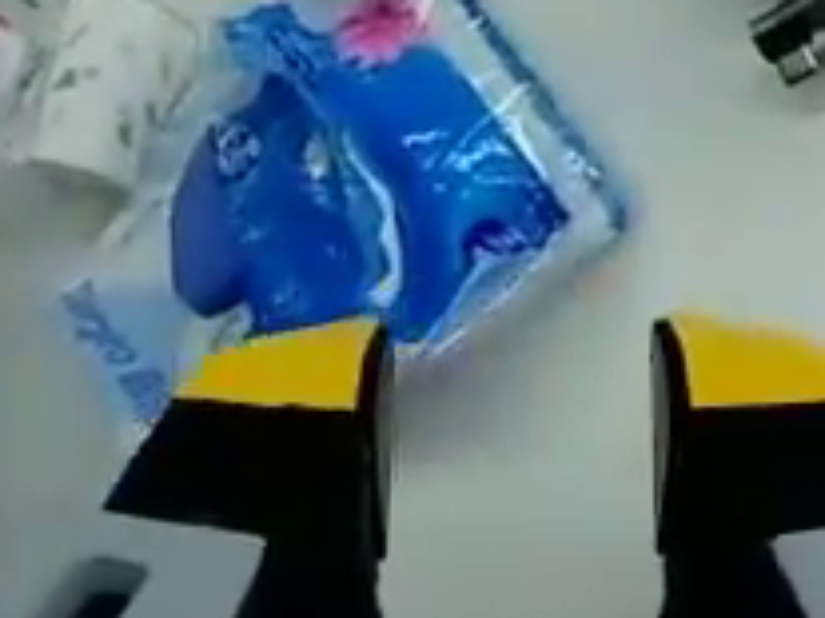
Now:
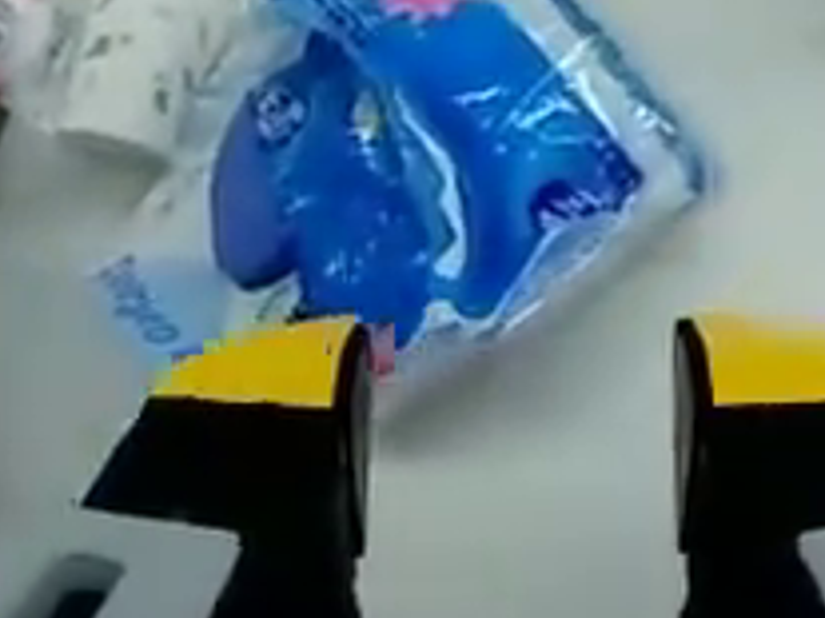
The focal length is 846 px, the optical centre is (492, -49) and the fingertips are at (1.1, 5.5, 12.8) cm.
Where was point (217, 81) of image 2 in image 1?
[178, 117]
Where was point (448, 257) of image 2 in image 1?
[383, 287]
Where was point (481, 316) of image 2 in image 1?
[413, 342]
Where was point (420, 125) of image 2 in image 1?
[365, 164]
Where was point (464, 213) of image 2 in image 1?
[401, 247]
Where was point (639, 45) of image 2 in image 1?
[571, 93]
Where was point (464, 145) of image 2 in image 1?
[405, 184]
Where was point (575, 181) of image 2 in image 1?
[507, 219]
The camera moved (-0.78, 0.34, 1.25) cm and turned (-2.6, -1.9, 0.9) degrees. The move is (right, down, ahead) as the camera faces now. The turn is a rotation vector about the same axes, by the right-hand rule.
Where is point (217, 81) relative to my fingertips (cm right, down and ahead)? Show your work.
Match in image 1: (178, 117)
Lens distortion: too large to triangulate
Estimated depth ~ 30.9 cm
Right of the camera ~ -10.5 cm
Down from the camera ~ 5.0 cm
From the fingertips = (right, down, depth) - fingertips = (-10.5, 5.0, 30.9) - (1.1, 5.5, 12.8) = (-11.6, -0.5, 18.1) cm
Between the fingers? no
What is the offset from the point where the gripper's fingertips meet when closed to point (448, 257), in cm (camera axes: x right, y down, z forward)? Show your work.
Match in image 1: (383, 287)
Lens distortion: too large to triangulate
Estimated depth ~ 15.6 cm
Right of the camera ~ -0.8 cm
Down from the camera ~ 5.9 cm
From the fingertips = (right, down, depth) - fingertips = (-0.8, 5.9, 15.6) - (1.1, 5.5, 12.8) = (-1.9, 0.4, 2.8) cm
Between the fingers? no
